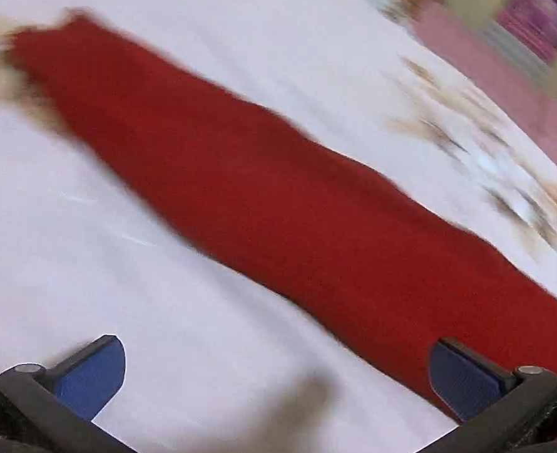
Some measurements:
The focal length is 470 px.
The distance from the camera to the posters seen at (544, 12) comes out to 1.92 meters.
Between point (498, 375) and point (235, 304), the more distant from the lens is point (235, 304).
The distance between the lens and point (282, 136) is 0.23 meters.
The front-to-back separation from point (507, 242) back to point (442, 30) is 1.32 meters.
In the real scene, point (282, 136) and point (457, 359) are separated by 0.14 meters, point to point.
